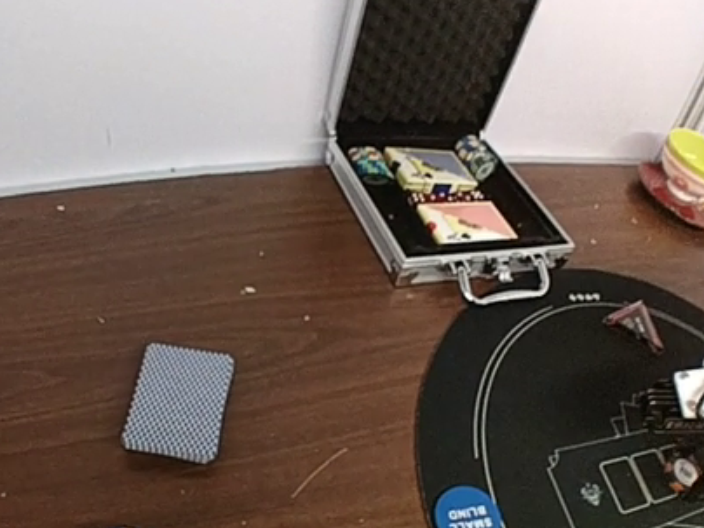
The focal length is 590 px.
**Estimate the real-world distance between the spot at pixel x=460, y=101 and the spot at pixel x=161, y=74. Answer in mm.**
They're about 342 millimeters apart.

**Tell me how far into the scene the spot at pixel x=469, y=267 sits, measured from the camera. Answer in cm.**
About 52.6 centimeters.

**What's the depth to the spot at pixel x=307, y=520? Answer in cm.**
I'd say 35.1 centimeters.

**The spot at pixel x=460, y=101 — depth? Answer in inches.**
Around 26.5 inches.

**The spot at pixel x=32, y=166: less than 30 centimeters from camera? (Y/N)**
N

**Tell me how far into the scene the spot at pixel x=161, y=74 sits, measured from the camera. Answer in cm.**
It's roughly 54.4 centimeters from the lens.

